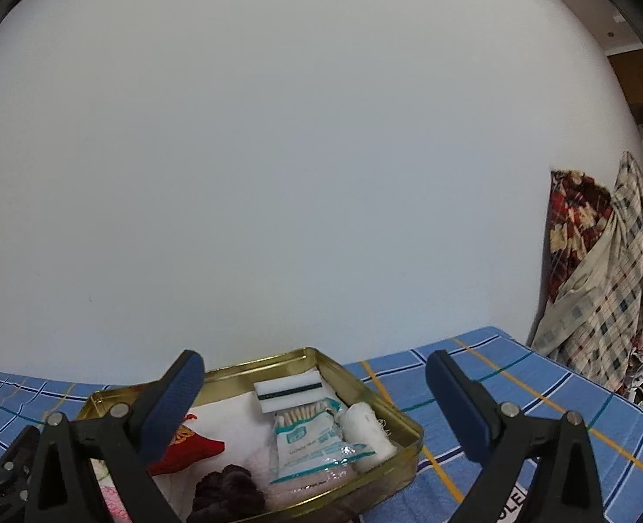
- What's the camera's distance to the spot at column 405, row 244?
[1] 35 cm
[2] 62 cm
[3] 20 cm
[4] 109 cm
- [1] 35 cm
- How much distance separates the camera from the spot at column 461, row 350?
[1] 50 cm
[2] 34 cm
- [2] 34 cm
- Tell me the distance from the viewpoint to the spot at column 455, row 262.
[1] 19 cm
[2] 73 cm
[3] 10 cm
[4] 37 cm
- [4] 37 cm
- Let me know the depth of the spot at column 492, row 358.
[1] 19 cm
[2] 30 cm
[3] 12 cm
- [2] 30 cm
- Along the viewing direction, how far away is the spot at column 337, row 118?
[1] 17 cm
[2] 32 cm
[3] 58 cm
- [2] 32 cm
